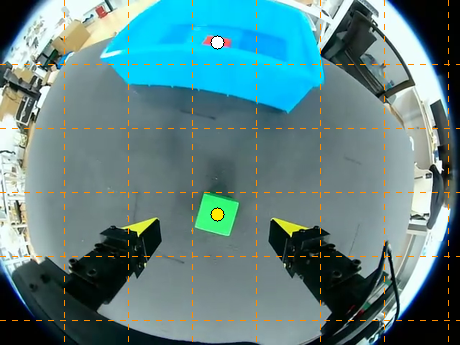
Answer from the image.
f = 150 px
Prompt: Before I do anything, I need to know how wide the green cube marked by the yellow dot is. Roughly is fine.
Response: around 3 cm

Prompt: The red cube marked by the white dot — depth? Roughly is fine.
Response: around 13 cm

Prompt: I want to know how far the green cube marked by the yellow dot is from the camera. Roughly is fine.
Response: around 11 cm

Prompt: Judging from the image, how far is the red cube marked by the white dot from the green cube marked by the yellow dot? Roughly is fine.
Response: around 18 cm

